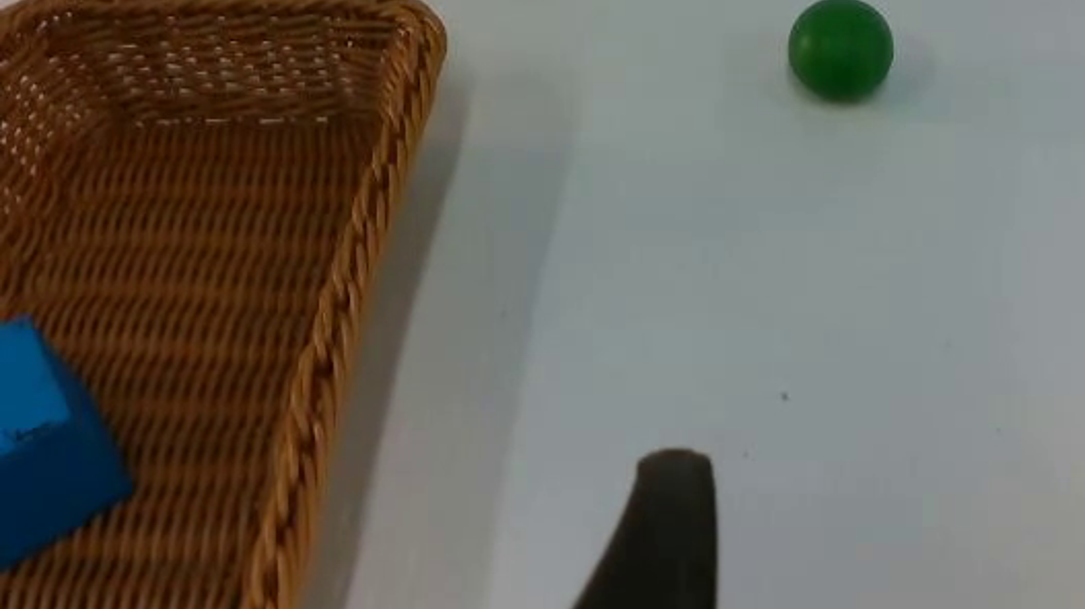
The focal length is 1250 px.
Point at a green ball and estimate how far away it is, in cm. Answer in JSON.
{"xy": [843, 50], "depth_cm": 51.4}
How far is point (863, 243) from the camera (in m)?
0.49
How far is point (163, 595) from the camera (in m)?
0.40
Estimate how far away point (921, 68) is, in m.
0.55
